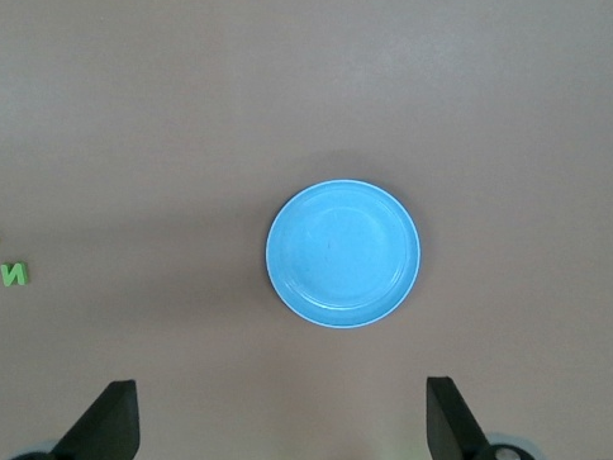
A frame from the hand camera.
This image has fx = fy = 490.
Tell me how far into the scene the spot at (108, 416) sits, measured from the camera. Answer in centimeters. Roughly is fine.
About 13 centimeters.

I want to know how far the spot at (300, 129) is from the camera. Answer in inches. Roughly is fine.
About 25 inches.

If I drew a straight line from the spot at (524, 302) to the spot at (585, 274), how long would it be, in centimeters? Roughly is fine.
About 9 centimeters.

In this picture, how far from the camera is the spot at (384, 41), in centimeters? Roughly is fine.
About 60 centimeters.

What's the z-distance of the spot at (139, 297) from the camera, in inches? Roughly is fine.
About 27 inches.

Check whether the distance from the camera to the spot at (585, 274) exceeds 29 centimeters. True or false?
True.

